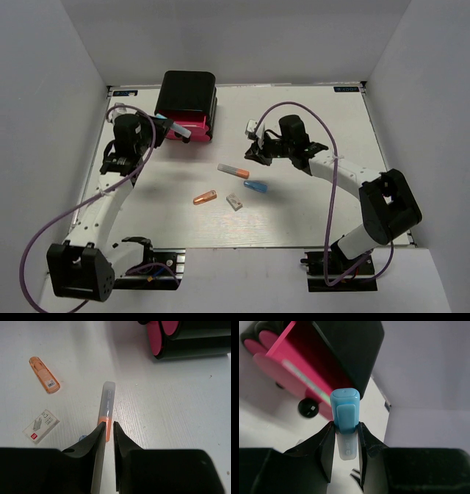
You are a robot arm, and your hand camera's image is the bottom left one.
<question>Ignore everything else; how wide is the whitish block at pixel (41, 426)?
A: 6.6 cm B: 3.4 cm</question>
<answer>B</answer>
<question>Which is closer to the camera if you compare the orange-and-grey bar at pixel (107, 402) and the whitish block at pixel (41, 426)?
A: the orange-and-grey bar B: the whitish block</question>
<answer>B</answer>
<question>From the orange-and-grey bar at pixel (107, 402), how far is the whitish block at pixel (41, 426)?
A: 12.9 cm B: 21.6 cm C: 7.7 cm D: 36.4 cm</question>
<answer>A</answer>
<question>How long is the whitish block at pixel (41, 426) physically?
A: 5.5 cm B: 2.6 cm</question>
<answer>A</answer>
